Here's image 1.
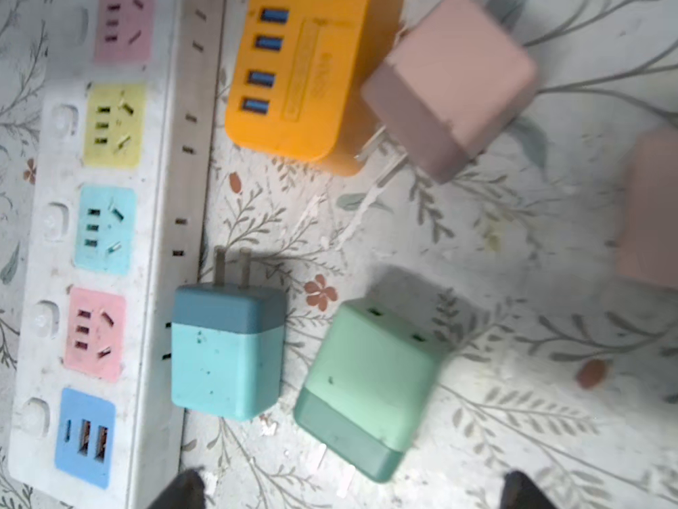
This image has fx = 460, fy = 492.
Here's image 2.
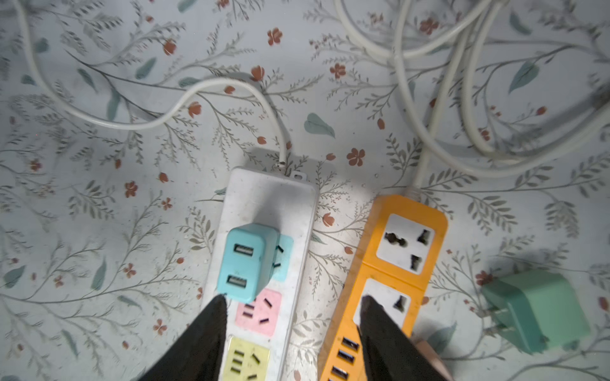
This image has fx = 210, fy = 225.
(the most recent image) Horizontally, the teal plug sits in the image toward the right.
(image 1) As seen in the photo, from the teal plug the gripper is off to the right.
